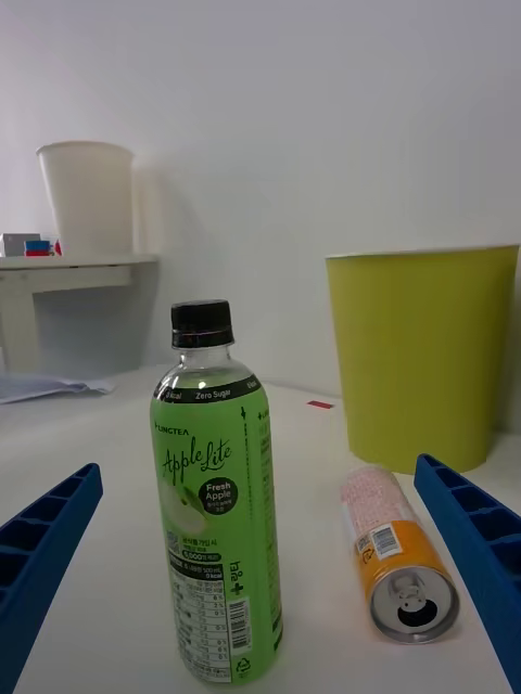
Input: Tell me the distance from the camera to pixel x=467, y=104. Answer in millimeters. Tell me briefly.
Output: Approximately 478 mm.
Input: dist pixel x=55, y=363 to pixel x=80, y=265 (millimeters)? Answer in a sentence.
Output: It comes to 628 mm.
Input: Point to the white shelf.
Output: x=75, y=269
